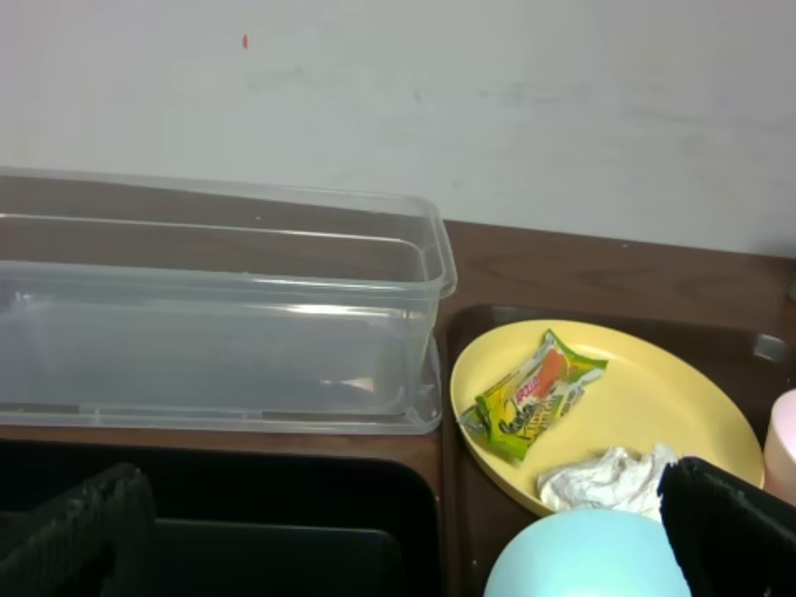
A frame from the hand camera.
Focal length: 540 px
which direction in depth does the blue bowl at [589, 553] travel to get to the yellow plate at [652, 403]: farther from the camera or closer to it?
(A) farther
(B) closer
(A) farther
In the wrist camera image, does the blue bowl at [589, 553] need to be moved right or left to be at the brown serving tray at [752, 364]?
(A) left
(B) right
(B) right
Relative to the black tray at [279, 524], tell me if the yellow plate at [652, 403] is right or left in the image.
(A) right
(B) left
(A) right
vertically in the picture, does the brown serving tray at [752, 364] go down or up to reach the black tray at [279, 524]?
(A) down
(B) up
(A) down
